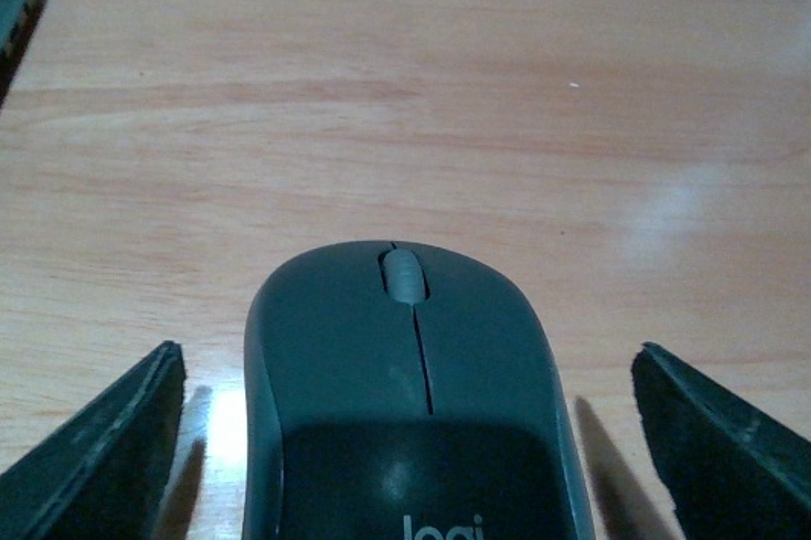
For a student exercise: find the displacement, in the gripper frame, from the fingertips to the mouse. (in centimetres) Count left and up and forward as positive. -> -0.1, -0.3, -1.5
